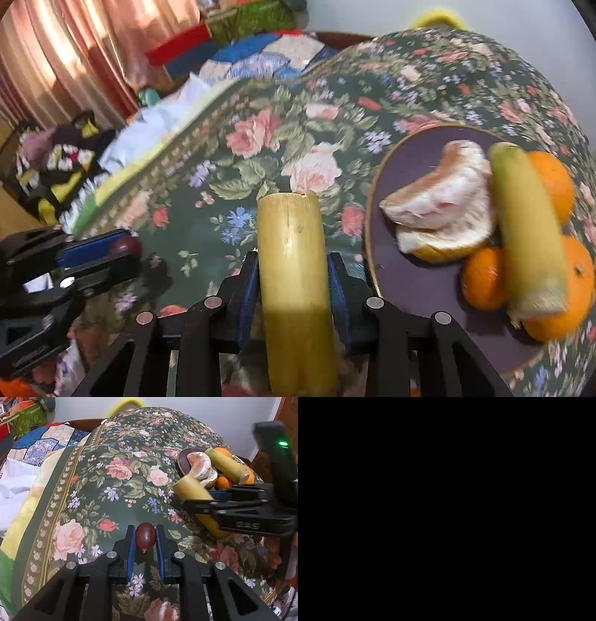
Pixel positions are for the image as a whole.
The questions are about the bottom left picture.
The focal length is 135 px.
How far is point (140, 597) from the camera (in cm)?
10.7
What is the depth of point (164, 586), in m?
0.119
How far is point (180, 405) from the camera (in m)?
1.221
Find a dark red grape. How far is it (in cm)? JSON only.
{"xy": [145, 538], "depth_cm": 10.5}
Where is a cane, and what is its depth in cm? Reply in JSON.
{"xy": [192, 492], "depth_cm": 17.9}
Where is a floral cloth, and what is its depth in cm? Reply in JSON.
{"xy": [103, 489], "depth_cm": 19.4}
